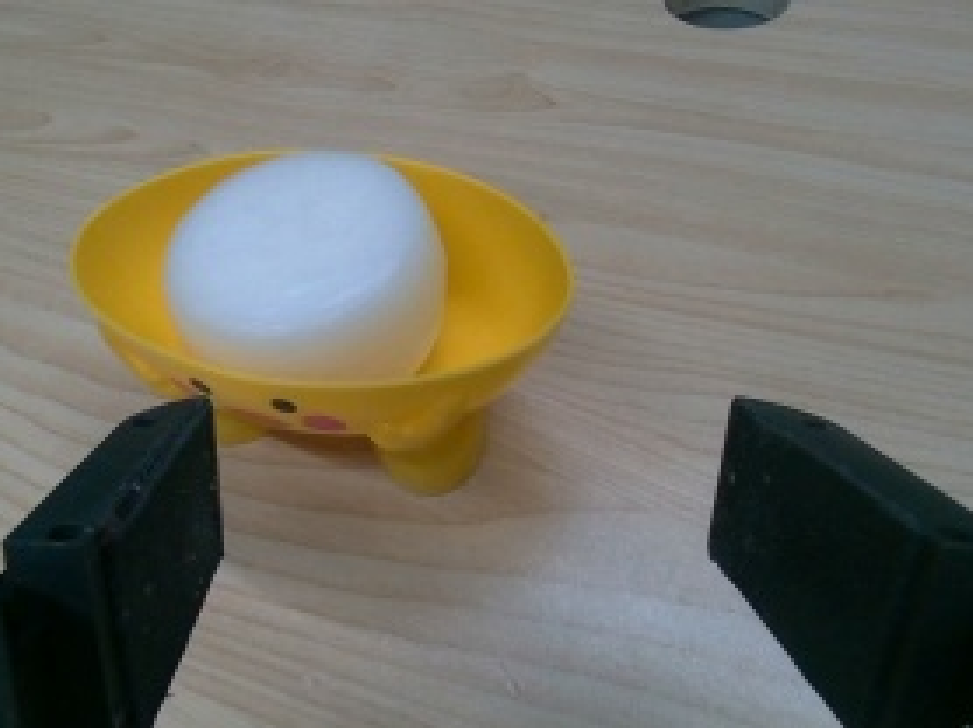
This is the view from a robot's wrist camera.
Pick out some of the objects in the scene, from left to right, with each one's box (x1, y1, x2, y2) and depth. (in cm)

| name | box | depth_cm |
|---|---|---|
| yellow bowl | [74, 150, 574, 494] | 18.7 |
| white egg-shaped object | [164, 150, 448, 382] | 16.6 |

